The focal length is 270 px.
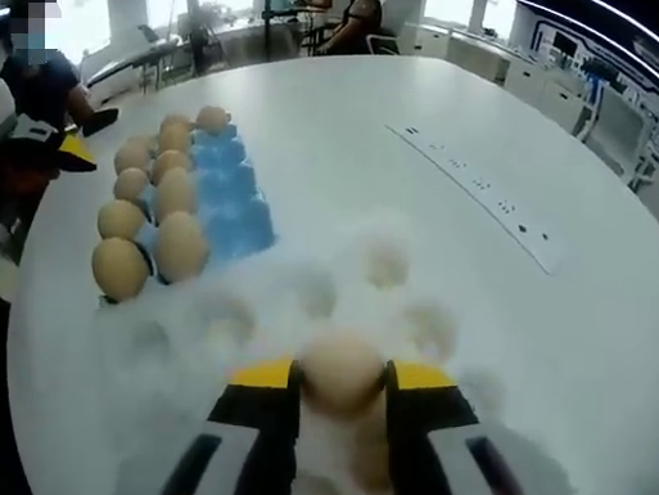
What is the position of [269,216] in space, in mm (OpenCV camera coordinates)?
(-44, -22, 192)

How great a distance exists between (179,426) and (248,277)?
99mm

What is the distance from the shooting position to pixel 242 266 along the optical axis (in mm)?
163

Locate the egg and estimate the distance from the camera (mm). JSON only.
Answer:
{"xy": [342, 368], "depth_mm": 104}

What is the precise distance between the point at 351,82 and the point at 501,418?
56.9 cm

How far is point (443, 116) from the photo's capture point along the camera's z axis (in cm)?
39.8

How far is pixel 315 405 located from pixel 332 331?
0.148 feet

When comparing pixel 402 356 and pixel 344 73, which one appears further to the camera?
pixel 344 73

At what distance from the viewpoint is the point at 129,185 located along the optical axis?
0.18 meters

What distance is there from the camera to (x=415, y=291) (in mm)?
159

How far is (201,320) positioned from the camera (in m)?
0.14

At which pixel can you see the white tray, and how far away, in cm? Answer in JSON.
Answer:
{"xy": [185, 355], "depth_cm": 12.7}

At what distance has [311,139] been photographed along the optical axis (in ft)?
1.04

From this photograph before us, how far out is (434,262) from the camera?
17.2cm

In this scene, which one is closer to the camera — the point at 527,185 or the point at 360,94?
the point at 527,185

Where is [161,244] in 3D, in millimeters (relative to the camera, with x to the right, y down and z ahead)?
(-110, -1, 153)

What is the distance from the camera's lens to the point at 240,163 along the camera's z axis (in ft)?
0.73

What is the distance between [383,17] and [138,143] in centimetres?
223.7

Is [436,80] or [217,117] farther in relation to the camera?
[436,80]
